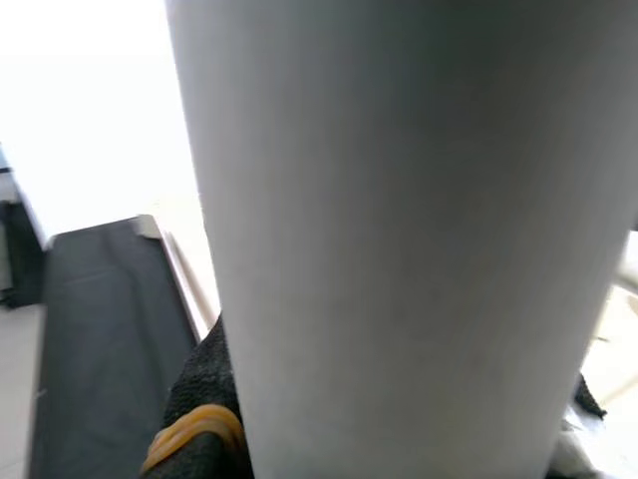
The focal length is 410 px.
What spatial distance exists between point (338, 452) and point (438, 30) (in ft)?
0.189

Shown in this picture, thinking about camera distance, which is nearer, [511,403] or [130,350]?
[511,403]

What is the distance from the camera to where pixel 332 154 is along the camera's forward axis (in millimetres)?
44

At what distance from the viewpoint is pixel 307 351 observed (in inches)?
2.13

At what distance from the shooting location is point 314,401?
0.057 meters

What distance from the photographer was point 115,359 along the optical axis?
0.311m

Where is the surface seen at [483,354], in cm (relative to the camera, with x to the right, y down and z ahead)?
(2.1, 1.5, 5.1)

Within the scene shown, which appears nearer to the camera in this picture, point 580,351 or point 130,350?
point 580,351

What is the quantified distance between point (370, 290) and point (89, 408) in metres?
0.296

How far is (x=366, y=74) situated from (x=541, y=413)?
0.054m

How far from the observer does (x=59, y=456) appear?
0.802 ft

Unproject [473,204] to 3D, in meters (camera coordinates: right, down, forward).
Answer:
(0.017, -0.003, 0.044)

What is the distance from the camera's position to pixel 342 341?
5.2 cm

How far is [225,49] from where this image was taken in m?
0.044

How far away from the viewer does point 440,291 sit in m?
0.048

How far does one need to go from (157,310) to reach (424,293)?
358mm

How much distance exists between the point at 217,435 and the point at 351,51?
0.058 metres

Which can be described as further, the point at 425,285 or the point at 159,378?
the point at 159,378

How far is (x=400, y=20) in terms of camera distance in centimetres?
4.0

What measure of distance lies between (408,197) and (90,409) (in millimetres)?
305

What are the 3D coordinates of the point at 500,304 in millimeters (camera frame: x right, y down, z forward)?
(22, 9, 49)
